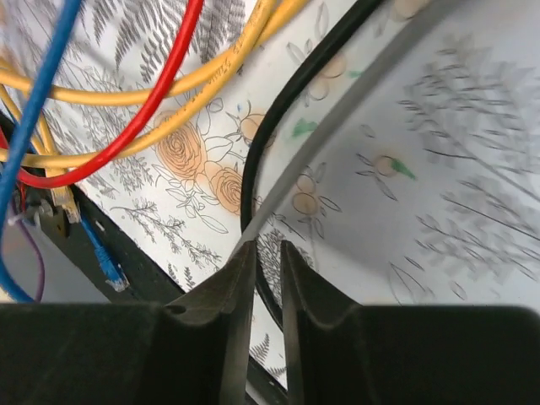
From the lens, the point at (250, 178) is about 15.5 centimeters away.
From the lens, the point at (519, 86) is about 9.1 centimeters away.
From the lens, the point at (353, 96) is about 11.8 centimeters away.
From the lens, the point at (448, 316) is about 3.3 centimeters away.
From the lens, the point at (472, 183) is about 10.9 centimeters away.
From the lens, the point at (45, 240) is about 38.8 centimeters away.
